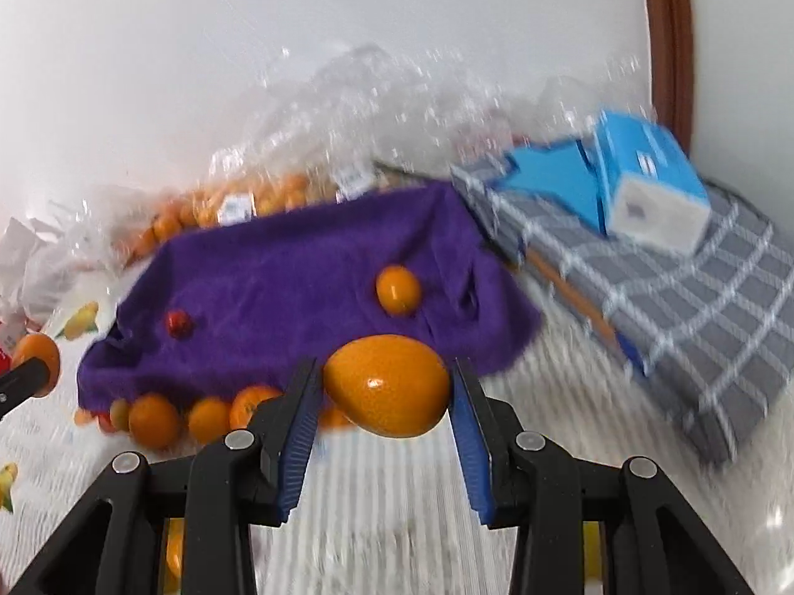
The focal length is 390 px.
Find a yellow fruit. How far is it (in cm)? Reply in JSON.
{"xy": [389, 384], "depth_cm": 10.1}
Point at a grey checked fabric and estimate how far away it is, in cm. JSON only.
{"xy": [682, 305], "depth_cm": 20.4}
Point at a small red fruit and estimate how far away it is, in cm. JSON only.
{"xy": [177, 319], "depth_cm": 30.2}
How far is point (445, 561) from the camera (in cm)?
14.5
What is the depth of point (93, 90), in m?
0.436
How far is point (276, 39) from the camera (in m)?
0.434
